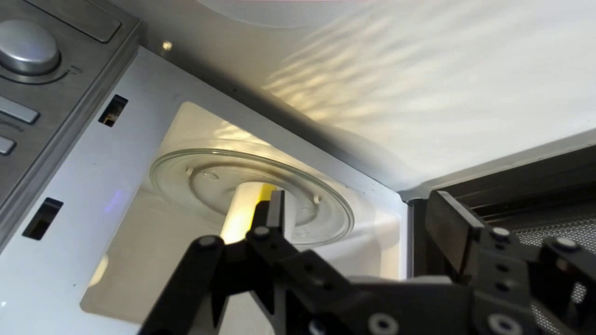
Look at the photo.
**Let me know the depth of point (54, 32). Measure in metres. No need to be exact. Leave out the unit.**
0.21

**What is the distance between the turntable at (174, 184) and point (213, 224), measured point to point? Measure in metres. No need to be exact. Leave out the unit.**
0.12

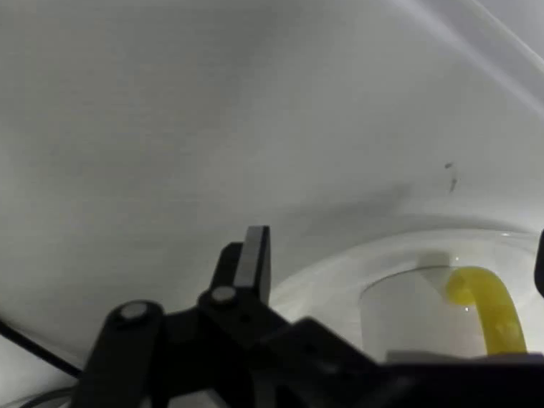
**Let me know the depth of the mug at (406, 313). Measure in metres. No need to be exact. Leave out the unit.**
0.24

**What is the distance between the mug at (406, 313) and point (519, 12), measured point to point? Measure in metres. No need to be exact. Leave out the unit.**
0.16

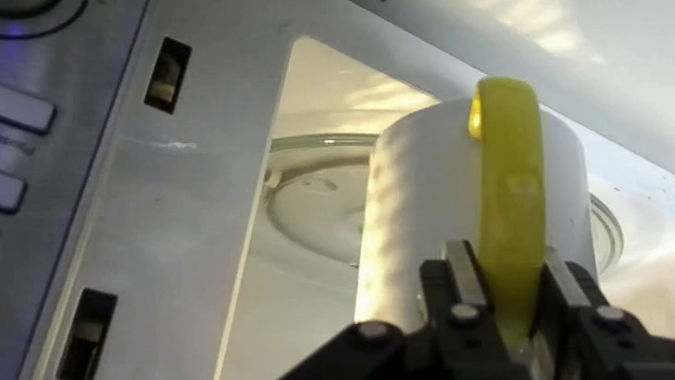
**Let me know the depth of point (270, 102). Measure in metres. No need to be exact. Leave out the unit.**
0.24

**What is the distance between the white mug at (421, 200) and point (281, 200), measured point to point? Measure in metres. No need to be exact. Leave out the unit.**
0.22

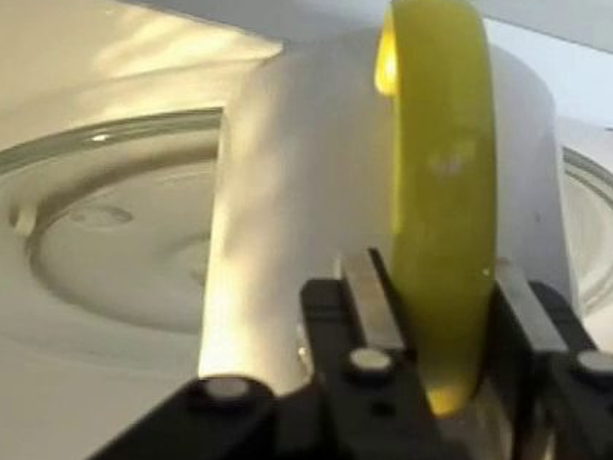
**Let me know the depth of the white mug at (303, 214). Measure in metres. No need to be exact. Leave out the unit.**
0.18

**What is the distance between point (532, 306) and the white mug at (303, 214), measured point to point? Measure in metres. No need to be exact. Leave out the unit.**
0.05

